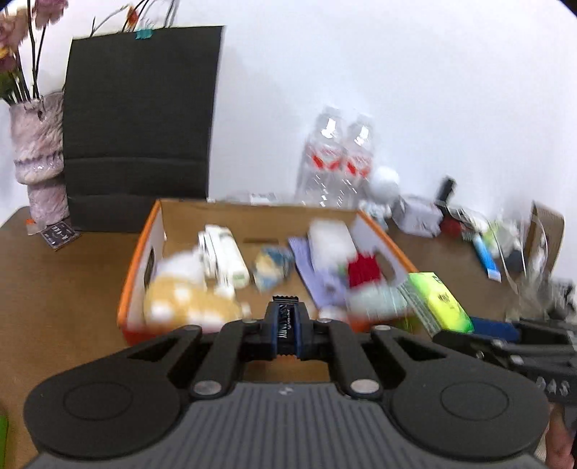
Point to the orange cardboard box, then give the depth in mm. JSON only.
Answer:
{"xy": [139, 269], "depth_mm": 250}

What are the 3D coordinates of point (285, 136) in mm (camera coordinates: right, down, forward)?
(-5, -206, 493)

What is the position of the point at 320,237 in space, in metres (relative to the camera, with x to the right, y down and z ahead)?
(0.048, -0.008, 0.404)

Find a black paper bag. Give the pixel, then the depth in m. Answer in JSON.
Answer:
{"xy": [139, 122], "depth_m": 0.320}

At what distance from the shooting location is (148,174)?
365 millimetres

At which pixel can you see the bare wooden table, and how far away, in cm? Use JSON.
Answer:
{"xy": [68, 288], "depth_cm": 27.3}

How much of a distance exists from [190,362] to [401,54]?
23.86 inches

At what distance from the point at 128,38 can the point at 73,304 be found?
37.2 centimetres

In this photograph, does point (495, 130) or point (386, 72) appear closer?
point (386, 72)

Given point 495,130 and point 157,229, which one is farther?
point 495,130

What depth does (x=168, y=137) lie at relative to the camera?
1.124ft

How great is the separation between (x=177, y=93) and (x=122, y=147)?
116 mm

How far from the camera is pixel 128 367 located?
0.198 ft

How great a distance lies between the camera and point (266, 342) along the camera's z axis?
9.6cm

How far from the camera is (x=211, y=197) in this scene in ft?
1.75

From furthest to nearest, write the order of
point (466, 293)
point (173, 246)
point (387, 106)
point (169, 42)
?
point (387, 106) → point (466, 293) → point (173, 246) → point (169, 42)

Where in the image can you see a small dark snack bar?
[286, 330]

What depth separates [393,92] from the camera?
0.47m

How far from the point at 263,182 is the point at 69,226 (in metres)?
0.40

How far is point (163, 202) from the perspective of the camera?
0.36 metres

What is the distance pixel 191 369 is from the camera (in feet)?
0.25
